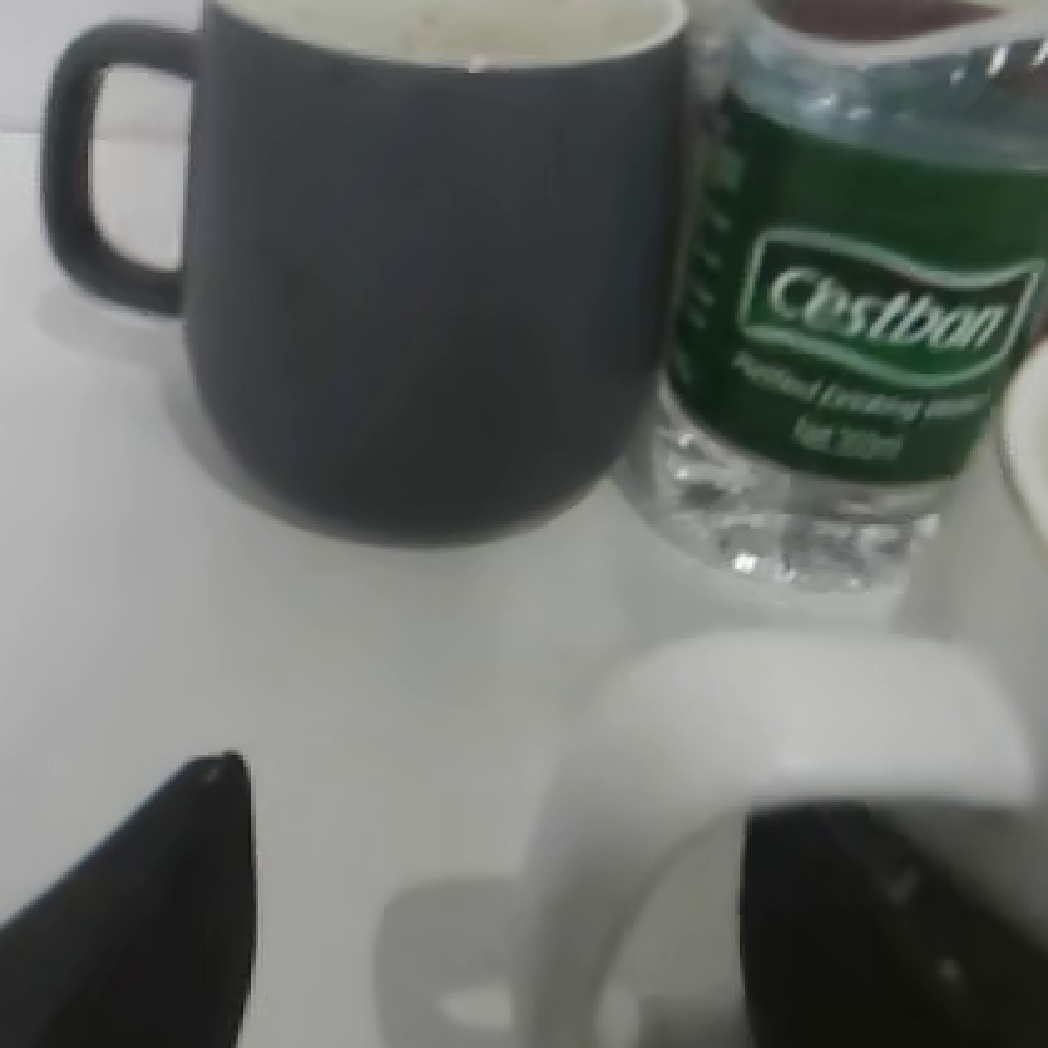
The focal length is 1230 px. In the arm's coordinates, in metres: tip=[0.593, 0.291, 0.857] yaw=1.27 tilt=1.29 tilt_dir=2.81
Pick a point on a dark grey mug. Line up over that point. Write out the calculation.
Dark grey mug: pixel (417, 226)
Going straight down, the gripper lands at: (460, 1045)
Error right in the picture ≈ -0.013 m
Error up in the picture ≈ 0.093 m
Picture right, in the arm's axes = (cos(yaw), sin(yaw)) = (cos(1.27), sin(1.27)) = (0.296, 0.955)
Picture up, in the arm's axes = (-sin(yaw), cos(yaw)) = (-0.955, 0.296)
Move = error right × picture right + error up × picture up = -0.013 × (0.296, 0.955) + 0.093 × (-0.955, 0.296) = (-0.093, 0.015) m
Target = tip + move = (0.593, 0.291) + (-0.093, 0.015) = (0.500, 0.306) m
Distance to move = √((-0.093)² + 0.015²) = 0.094 m
Lined up before the move (within 0.02 m)? 0.094 ≥ 0.02, so no
